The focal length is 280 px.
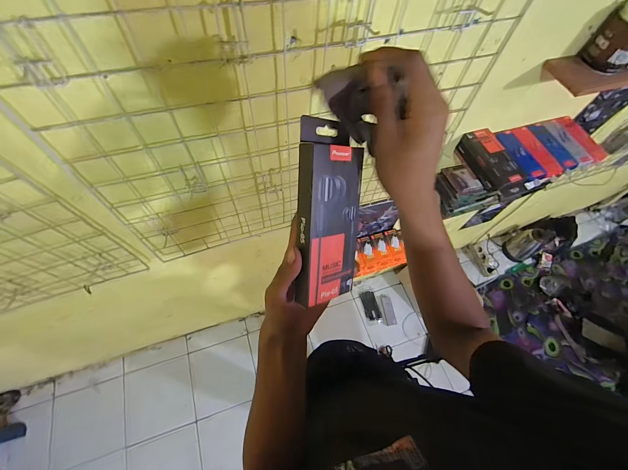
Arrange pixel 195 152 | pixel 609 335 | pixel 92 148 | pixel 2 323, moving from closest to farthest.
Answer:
pixel 92 148, pixel 195 152, pixel 2 323, pixel 609 335

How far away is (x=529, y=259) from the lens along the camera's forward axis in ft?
5.64

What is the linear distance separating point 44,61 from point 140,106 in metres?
0.10

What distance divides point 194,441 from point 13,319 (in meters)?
0.91

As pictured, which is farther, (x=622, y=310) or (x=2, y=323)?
(x=622, y=310)

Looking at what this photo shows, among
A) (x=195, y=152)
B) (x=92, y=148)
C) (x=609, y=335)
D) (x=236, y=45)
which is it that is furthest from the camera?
(x=609, y=335)

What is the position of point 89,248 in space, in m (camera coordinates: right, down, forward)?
(-0.474, 0.028, 0.594)

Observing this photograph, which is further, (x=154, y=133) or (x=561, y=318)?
(x=561, y=318)

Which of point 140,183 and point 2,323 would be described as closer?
point 140,183

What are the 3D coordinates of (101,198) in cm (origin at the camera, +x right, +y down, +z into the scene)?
(-37.5, -6.4, 49.5)

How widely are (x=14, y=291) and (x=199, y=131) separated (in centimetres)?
56.9

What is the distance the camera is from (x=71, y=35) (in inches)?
11.75

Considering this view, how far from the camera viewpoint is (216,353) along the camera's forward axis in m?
1.38

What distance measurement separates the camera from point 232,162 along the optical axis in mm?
527

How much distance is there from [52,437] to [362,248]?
1549 mm

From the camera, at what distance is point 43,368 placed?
4.105ft

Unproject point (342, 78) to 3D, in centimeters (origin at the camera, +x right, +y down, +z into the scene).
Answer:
(2.6, -14.0, 25.1)

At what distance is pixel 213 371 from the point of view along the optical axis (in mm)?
1356

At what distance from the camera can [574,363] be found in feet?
4.80

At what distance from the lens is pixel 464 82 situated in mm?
539

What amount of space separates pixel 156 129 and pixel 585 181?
164.0 centimetres

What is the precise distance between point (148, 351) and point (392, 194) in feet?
5.01

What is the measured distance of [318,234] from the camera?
0.27 metres
